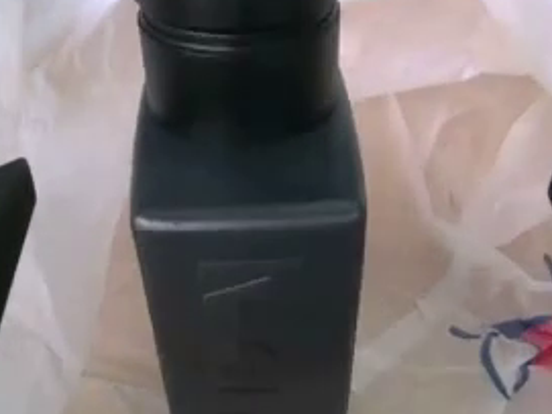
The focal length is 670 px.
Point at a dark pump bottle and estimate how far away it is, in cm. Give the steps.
Pixel: (247, 172)
Opposite edges: (134, 194), (362, 180)
Size in pixels = √((362 − 134)² + (194 − 180)²) = 228 px
Physical size ≈ 3.4 cm
Depth = focal length × physical size / size in pixels = 670 × 3.4 / 228 = 10.0 cm
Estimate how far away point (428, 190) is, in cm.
23.3
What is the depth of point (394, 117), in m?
0.246
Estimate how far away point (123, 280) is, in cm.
20.5
